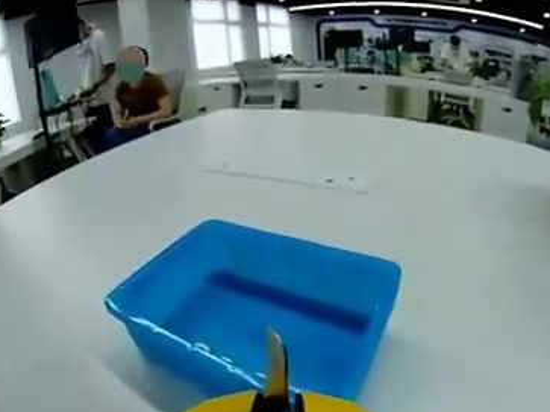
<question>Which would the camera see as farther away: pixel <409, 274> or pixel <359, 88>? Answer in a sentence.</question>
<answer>I think pixel <359, 88>.</answer>
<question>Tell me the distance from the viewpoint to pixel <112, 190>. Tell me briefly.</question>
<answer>51.9 cm.</answer>
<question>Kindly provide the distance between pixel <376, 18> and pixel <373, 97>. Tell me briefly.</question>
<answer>Roughly 361.5 cm.</answer>
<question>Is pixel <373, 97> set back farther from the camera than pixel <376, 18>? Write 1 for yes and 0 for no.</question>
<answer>0</answer>
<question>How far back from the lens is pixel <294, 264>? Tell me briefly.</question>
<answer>Estimated at 23.8 cm.</answer>
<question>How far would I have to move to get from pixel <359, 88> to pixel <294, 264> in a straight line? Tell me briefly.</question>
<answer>Around 234.4 cm, point to point.</answer>
